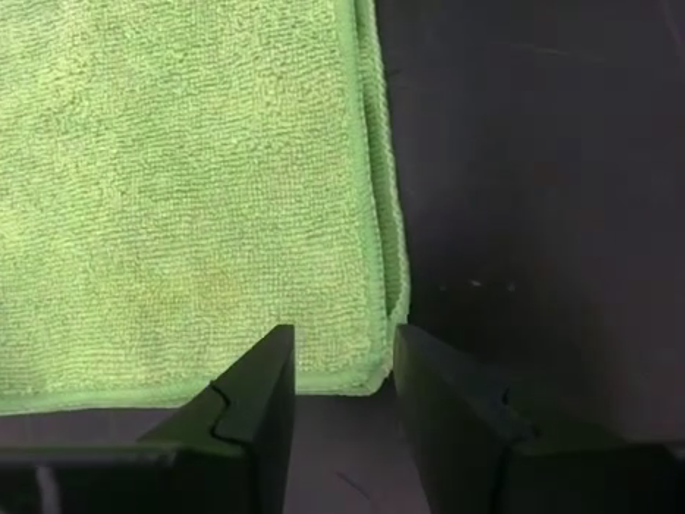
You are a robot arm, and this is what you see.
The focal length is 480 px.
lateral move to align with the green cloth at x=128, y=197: 3 inches to the left.
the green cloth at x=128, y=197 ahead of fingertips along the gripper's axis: 3 inches.
